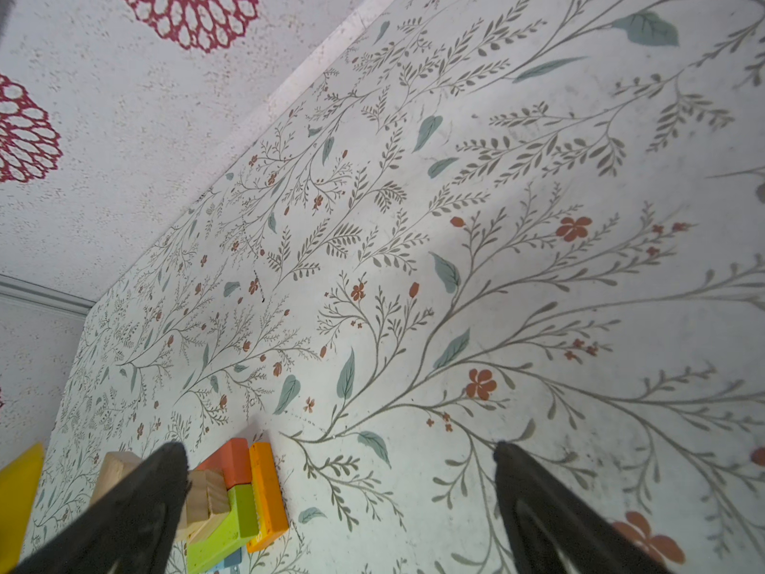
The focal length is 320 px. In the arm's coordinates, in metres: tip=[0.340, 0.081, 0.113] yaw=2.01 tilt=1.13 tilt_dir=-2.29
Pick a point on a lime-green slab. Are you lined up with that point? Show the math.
Lime-green slab: pixel (228, 527)
Where the gripper would land if lowered vertically: (467, 464)
Offset right in the image ≈ -0.154 m
Offset up in the image ≈ -0.033 m
Image right, in the arm's axes = (cos(yaw), sin(yaw)) = (cos(2.01), sin(2.01)) = (-0.425, 0.905)
Image up, in the arm's axes = (-sin(yaw), cos(yaw)) = (-0.905, -0.425)
Move = offset right * image right + offset up * image up = -0.154 * (-0.425, 0.905) + (-0.033) * (-0.905, -0.425) = (0.095, -0.125) m
Goal = tip + move = (0.340, 0.081) + (0.095, -0.125) = (0.435, -0.044) m
Distance to move = sqrt(0.095^2 + (-0.125)^2) = 0.157 m
Lined up (within 0.02 m)? 0.157 >= 0.02, so no
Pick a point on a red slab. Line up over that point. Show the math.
Red slab: pixel (231, 462)
Where the gripper would land if lowered vertically: (467, 464)
Offset right in the image ≈ -0.160 m
Offset up in the image ≈ 0.003 m
Image right, in the arm's axes = (cos(yaw), sin(yaw)) = (cos(2.01), sin(2.01)) = (-0.425, 0.905)
Image up, in the arm's axes = (-sin(yaw), cos(yaw)) = (-0.905, -0.425)
Move = offset right * image right + offset up * image up = -0.160 * (-0.425, 0.905) + 0.003 * (-0.905, -0.425) = (0.065, -0.146) m
Goal = tip + move = (0.340, 0.081) + (0.065, -0.146) = (0.405, -0.065) m
Distance to move = sqrt(0.065^2 + (-0.146)^2) = 0.160 m
Lined up to begin with (within 0.02 m)? 0.160 >= 0.02, so no
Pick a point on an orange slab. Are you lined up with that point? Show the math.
Orange slab: pixel (267, 489)
Where the gripper would land if lowered vertically: (467, 464)
Offset right in the image ≈ -0.141 m
Offset up in the image ≈ -0.012 m
Image right, in the arm's axes = (cos(yaw), sin(yaw)) = (cos(2.01), sin(2.01)) = (-0.425, 0.905)
Image up, in the arm's axes = (-sin(yaw), cos(yaw)) = (-0.905, -0.425)
Move = offset right * image right + offset up * image up = -0.141 * (-0.425, 0.905) + (-0.012) * (-0.905, -0.425) = (0.071, -0.123) m
Goal = tip + move = (0.340, 0.081) + (0.071, -0.123) = (0.411, -0.042) m
Distance to move = sqrt(0.071^2 + (-0.123)^2) = 0.142 m
Lined up (within 0.02 m)? 0.142 >= 0.02, so no
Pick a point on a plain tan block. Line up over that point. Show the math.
Plain tan block: pixel (207, 496)
Where the gripper would land if lowered vertically: (467, 464)
Offset right in the image ≈ -0.161 m
Offset up in the image ≈ -0.016 m
Image right, in the arm's axes = (cos(yaw), sin(yaw)) = (cos(2.01), sin(2.01)) = (-0.425, 0.905)
Image up, in the arm's axes = (-sin(yaw), cos(yaw)) = (-0.905, -0.425)
Move = offset right * image right + offset up * image up = -0.161 * (-0.425, 0.905) + (-0.016) * (-0.905, -0.425) = (0.083, -0.139) m
Goal = tip + move = (0.340, 0.081) + (0.083, -0.139) = (0.423, -0.058) m
Distance to move = sqrt(0.083^2 + (-0.139)^2) = 0.162 m
Lined up to begin with (within 0.02 m)? 0.162 >= 0.02, so no
